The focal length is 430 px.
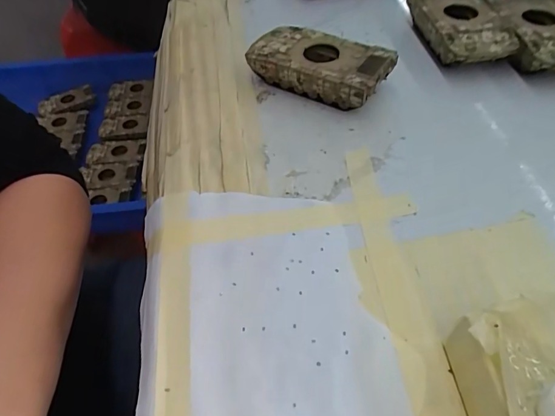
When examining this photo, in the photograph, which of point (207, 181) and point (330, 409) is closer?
point (330, 409)

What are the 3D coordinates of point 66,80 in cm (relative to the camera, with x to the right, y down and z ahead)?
(-38.8, -23.5, 78.5)

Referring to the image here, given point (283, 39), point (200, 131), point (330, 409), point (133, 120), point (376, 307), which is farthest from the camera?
point (133, 120)

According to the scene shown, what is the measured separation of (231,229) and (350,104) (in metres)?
0.119

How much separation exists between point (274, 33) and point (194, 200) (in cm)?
15.1

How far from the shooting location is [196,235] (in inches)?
8.92

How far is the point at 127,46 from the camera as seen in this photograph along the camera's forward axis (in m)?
0.908

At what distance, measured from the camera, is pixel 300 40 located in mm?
304

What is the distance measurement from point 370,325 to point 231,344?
63mm

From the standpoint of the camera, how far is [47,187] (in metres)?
0.282

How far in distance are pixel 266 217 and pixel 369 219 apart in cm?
5.5

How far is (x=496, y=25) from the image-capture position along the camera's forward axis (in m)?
0.304

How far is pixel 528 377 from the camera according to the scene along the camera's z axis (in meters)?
0.142

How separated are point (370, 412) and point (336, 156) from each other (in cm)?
14.6

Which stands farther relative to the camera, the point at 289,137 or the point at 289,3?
the point at 289,3

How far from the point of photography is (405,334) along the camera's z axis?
0.188 metres

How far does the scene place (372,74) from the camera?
267 mm

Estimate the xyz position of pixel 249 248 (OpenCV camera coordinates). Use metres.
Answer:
(-0.014, 0.021, 0.220)

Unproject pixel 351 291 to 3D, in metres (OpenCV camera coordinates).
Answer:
(0.035, 0.040, 0.203)

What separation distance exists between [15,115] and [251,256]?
199 millimetres

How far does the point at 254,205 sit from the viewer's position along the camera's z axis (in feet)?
0.784

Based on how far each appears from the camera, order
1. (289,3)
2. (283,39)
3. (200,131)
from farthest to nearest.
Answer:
(289,3) → (283,39) → (200,131)

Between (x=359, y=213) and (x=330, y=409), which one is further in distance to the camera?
(x=359, y=213)
